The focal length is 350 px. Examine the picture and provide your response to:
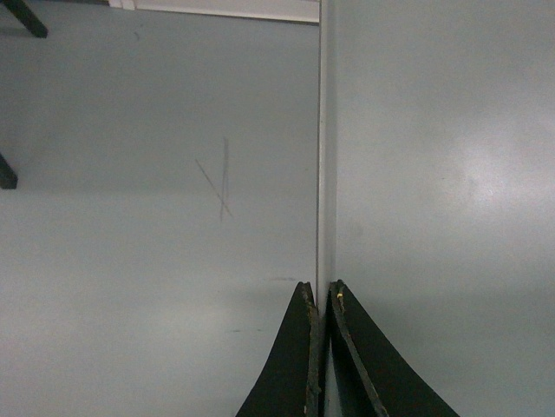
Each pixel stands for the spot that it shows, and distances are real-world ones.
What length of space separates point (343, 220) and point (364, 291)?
23 millimetres

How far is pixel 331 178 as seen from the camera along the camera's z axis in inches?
4.57

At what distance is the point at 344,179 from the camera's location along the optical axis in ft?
0.38

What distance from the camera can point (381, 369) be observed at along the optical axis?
0.221ft

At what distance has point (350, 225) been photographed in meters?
0.11

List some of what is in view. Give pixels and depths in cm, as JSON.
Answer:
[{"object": "silver tray", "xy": [434, 174], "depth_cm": 11.9}]

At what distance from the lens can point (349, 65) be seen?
0.12m

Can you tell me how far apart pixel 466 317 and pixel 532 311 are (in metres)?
0.02

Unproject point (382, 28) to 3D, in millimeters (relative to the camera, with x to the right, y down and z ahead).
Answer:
(35, -69, 128)

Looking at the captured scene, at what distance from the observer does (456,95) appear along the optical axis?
0.12 m

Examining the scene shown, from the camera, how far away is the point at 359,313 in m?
0.08

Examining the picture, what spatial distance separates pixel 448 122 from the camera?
0.12m

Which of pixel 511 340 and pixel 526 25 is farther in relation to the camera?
pixel 526 25

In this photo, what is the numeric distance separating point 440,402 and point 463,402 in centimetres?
5.5

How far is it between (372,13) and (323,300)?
0.344ft

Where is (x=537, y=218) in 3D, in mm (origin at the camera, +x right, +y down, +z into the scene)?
(85, 1, 120)
